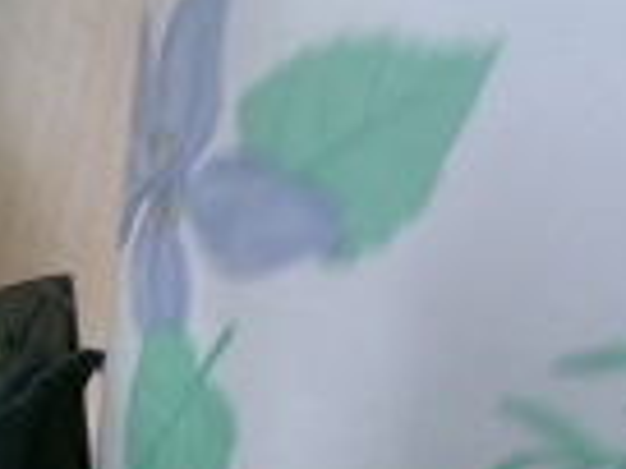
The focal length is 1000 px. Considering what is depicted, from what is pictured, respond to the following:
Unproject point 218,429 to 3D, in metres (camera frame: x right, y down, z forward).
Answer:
(-0.006, 0.012, 0.060)

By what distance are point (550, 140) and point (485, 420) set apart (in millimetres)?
16

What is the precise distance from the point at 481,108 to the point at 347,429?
0.019 m

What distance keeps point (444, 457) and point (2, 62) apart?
5.98 inches

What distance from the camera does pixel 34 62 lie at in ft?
0.611

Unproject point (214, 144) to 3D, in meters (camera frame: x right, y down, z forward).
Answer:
(-0.005, -0.005, 0.058)

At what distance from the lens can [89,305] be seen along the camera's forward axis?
6.84 inches

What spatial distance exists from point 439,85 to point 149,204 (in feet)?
0.063

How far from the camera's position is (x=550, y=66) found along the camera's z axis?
49 mm

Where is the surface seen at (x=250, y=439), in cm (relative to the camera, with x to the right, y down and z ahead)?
(-0.4, 1.2, 5.9)

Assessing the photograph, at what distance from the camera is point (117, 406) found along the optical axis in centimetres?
6.2

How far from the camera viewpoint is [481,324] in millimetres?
53

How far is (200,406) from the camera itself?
0.061 m

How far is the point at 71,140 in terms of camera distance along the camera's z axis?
18.2cm

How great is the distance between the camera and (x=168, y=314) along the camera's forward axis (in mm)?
62

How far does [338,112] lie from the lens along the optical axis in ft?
0.174

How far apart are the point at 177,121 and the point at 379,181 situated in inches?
0.56
